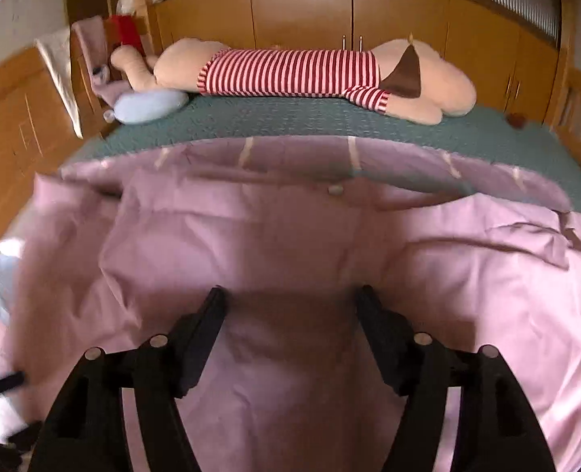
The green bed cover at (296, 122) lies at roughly 54 centimetres from the camera.
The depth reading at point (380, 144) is 45 centimetres.
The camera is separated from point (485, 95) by 67 centimetres.
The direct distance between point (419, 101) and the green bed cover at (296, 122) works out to 33 centimetres.
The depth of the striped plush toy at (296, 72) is 59 centimetres.
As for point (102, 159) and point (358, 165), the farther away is point (102, 159).
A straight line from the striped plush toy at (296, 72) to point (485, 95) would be 82 centimetres long.
